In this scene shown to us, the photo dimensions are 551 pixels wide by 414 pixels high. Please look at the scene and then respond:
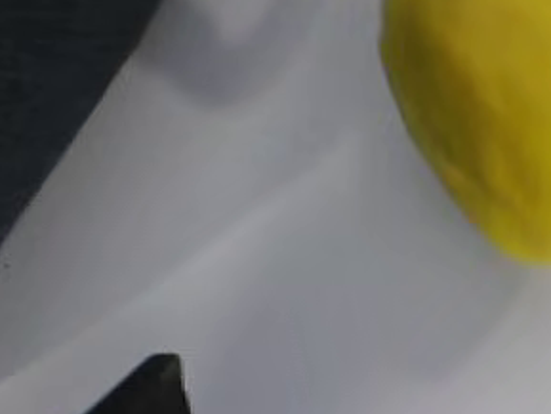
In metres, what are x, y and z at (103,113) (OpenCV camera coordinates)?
(-0.041, -0.023, 0.239)

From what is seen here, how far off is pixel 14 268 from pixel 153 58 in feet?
0.22

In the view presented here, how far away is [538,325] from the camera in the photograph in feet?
0.62

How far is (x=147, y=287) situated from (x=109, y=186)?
0.088ft

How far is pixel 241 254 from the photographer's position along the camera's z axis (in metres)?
0.22

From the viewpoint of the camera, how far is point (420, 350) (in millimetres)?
203

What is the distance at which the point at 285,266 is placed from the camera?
0.714 feet

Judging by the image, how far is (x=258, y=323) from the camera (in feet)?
0.73

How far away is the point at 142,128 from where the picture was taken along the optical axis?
0.23 meters

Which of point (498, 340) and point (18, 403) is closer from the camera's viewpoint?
point (498, 340)

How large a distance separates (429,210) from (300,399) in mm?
55

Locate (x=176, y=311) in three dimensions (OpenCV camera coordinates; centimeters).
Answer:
(-2.4, 2.5, 23.2)

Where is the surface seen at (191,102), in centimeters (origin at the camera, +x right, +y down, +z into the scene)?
(-1.9, -2.5, 22.7)

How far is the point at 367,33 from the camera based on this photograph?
205mm

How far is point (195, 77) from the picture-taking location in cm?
22.6

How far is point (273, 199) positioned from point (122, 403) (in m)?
0.12

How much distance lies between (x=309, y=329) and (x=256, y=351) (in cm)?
1.5

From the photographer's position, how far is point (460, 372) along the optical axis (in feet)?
0.65

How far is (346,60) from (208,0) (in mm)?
38
